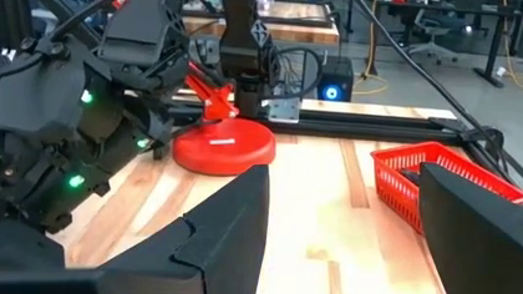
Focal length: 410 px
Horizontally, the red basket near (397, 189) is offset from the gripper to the right.
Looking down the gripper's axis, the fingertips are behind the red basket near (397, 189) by 12.3 inches.
